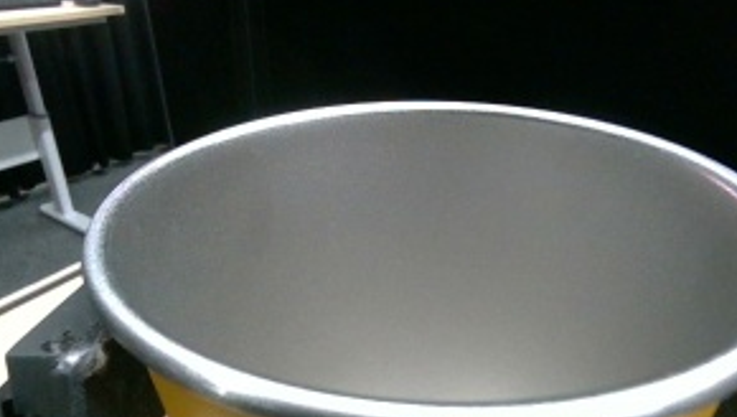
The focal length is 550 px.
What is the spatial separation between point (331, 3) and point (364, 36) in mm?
128

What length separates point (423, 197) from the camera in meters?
0.130

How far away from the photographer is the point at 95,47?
7.376ft

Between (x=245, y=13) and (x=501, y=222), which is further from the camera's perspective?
(x=245, y=13)

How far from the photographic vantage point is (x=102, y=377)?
0.067 meters

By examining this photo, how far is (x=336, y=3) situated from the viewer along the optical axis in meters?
1.376

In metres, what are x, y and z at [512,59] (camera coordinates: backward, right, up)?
(-1.156, 0.296, 0.306)

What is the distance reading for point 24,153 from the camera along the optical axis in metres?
1.857

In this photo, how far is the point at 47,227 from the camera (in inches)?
76.80

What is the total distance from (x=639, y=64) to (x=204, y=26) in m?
1.043

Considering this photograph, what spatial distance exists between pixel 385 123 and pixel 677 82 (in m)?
1.045

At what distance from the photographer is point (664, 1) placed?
0.972 m

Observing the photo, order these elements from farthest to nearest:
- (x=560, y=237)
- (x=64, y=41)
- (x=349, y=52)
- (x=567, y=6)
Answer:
(x=64, y=41)
(x=349, y=52)
(x=567, y=6)
(x=560, y=237)

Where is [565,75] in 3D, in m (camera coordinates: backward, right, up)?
(-1.104, 0.388, 0.262)

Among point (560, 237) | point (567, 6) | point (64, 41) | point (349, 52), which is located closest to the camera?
point (560, 237)

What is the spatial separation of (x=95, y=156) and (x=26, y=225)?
0.523m

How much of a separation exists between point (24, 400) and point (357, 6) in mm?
1375

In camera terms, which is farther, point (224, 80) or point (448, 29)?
point (224, 80)

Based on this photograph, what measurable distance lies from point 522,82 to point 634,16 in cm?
23.5

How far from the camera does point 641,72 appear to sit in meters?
1.023

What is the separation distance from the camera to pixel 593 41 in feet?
3.470

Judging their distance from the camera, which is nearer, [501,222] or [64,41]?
[501,222]

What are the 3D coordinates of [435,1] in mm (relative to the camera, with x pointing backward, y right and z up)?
(-1219, 146, 449)
